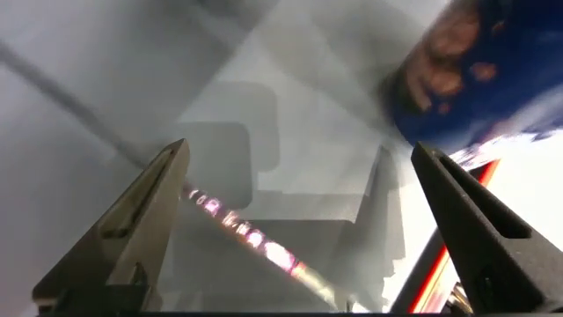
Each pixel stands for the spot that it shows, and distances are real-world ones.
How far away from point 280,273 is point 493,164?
0.121 m

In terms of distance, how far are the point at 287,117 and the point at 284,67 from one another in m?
0.030

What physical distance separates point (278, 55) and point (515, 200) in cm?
14.6

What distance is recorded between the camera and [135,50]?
0.549ft

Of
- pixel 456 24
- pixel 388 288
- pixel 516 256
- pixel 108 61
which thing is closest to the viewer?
pixel 516 256

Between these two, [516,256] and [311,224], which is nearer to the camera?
[516,256]

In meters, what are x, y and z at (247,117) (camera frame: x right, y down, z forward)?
(-0.018, -0.026, 0.157)

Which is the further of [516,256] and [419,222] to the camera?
[419,222]

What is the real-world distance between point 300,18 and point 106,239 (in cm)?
15.4

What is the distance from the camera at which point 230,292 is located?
136 mm

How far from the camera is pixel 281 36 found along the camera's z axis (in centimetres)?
16.9

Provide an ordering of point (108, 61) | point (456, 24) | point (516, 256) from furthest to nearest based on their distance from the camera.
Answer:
1. point (108, 61)
2. point (456, 24)
3. point (516, 256)

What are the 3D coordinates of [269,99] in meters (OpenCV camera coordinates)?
(-0.006, -0.037, 0.160)

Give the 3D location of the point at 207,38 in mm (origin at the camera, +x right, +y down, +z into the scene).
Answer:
(-43, -74, 169)

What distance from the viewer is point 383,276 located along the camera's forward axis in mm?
137

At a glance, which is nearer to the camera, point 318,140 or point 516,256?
point 516,256

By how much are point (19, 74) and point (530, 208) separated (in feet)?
0.927

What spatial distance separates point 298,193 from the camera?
147 millimetres

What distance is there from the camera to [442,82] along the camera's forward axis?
0.110 m

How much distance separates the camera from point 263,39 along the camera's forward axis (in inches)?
6.63

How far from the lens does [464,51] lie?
0.312 ft

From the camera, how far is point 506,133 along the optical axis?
0.343 ft

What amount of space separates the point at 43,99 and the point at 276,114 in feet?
0.421
